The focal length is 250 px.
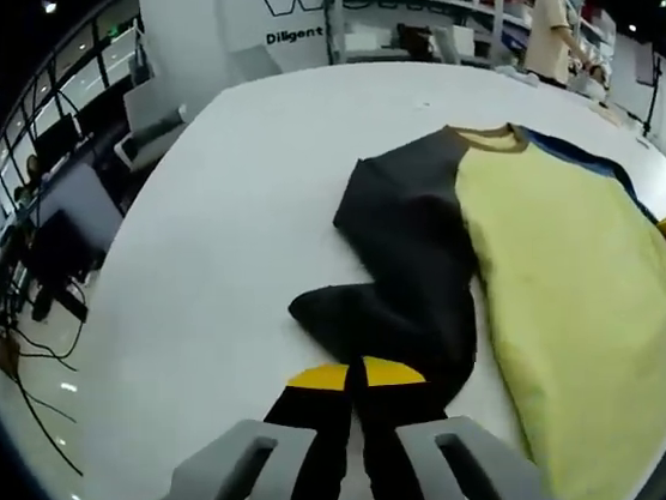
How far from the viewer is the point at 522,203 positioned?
0.601 ft

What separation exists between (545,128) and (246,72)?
5.603ft

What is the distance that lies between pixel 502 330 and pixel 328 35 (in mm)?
2663

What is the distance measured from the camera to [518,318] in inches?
4.72

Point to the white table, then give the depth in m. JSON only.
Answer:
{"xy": [242, 199], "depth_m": 0.237}

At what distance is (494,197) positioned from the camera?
191 millimetres

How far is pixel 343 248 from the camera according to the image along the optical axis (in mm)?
180

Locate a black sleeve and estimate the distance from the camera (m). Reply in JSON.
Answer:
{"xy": [410, 259], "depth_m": 0.141}

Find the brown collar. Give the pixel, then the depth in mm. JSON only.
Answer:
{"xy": [494, 139], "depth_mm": 271}

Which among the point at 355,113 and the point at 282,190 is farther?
the point at 355,113

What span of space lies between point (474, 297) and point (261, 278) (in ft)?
0.466

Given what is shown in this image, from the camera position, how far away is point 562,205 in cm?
17.6

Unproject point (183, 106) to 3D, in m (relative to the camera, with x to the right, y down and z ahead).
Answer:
(-1.038, -0.956, 1.304)

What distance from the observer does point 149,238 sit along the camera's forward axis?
223 millimetres

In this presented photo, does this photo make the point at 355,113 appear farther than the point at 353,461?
Yes

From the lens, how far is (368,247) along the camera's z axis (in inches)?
6.41

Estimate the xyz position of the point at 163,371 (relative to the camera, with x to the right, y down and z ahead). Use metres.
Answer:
(-0.117, 0.081, 0.130)

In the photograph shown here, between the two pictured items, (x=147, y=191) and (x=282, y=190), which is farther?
(x=147, y=191)

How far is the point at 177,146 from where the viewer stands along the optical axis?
39.5 cm

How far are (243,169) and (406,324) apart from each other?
0.250 m
